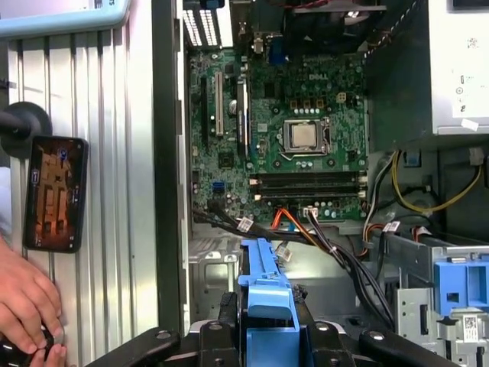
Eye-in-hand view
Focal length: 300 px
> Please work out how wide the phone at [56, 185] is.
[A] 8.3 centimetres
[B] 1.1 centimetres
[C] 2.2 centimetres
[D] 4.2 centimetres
[A] 8.3 centimetres
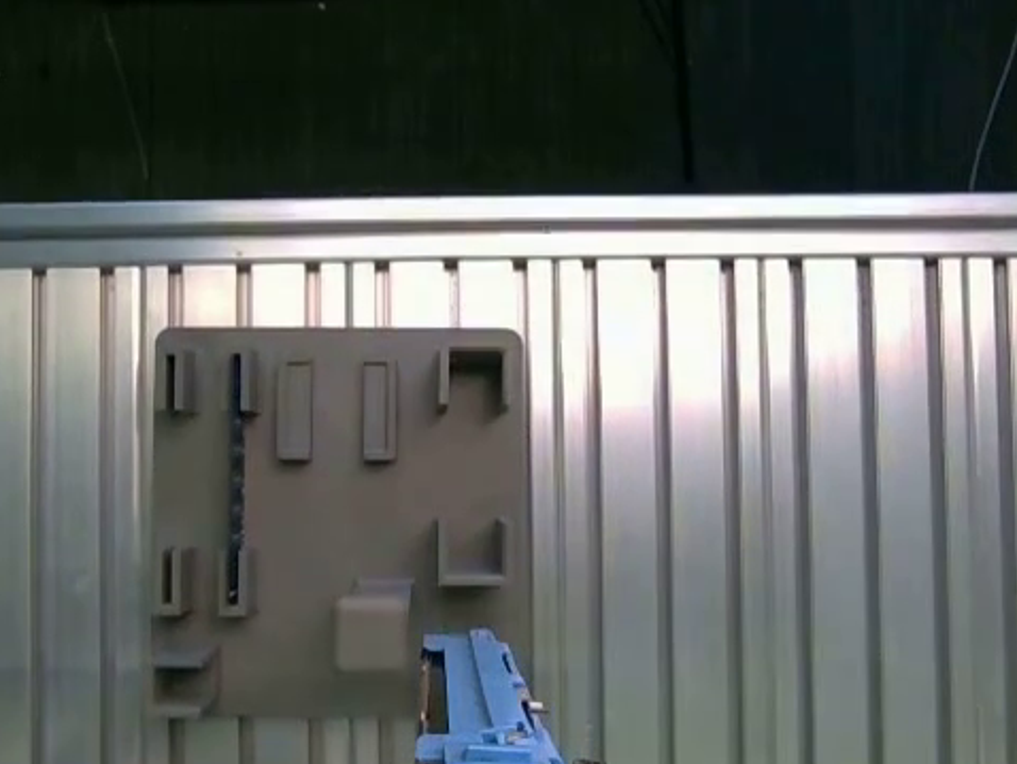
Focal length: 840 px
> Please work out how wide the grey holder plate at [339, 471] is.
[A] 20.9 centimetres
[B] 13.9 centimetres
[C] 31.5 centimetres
[A] 20.9 centimetres
